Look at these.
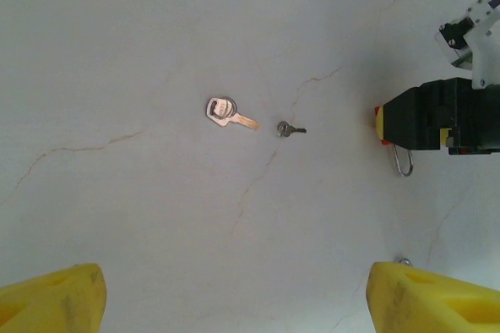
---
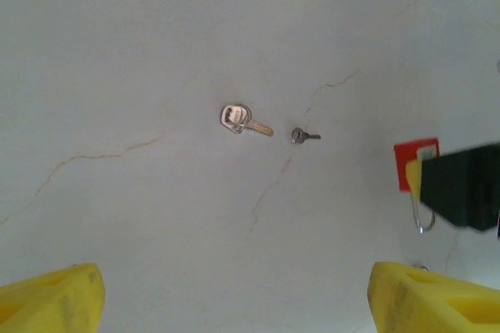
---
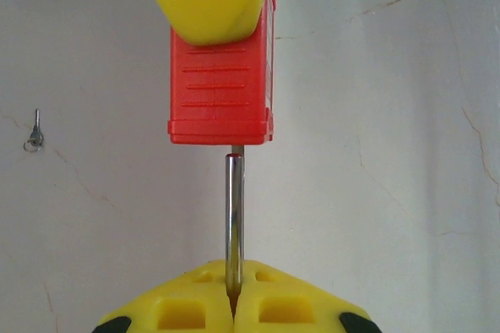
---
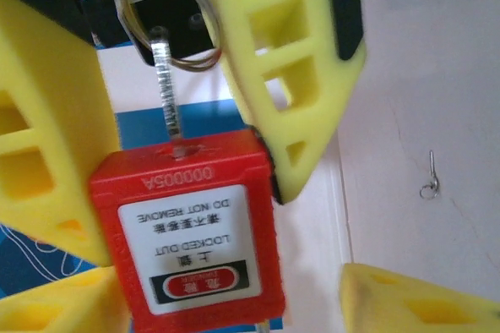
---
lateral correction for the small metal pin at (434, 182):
right
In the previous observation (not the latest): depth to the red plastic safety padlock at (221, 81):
6.5 centimeters
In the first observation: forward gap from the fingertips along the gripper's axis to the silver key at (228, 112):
20.9 centimeters
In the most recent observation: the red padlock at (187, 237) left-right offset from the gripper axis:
1.1 centimeters left
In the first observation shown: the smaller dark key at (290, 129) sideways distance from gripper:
5.4 centimeters right
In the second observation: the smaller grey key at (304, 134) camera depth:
31.8 centimeters
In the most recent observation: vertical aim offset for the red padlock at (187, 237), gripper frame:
2.5 centimeters up
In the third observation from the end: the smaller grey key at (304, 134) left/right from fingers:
6.8 centimeters right
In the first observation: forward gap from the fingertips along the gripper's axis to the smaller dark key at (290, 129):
23.1 centimeters
